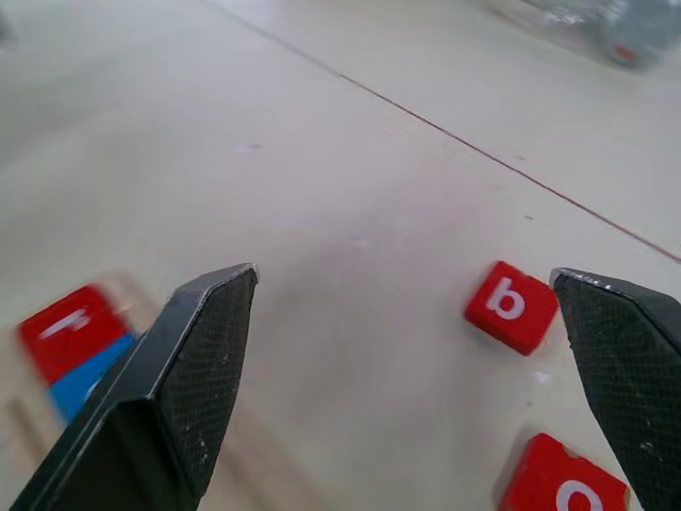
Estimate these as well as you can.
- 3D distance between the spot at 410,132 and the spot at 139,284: 0.162 m
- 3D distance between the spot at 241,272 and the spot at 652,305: 0.080 m
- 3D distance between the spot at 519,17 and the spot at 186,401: 0.346 m
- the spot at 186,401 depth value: 0.064 m
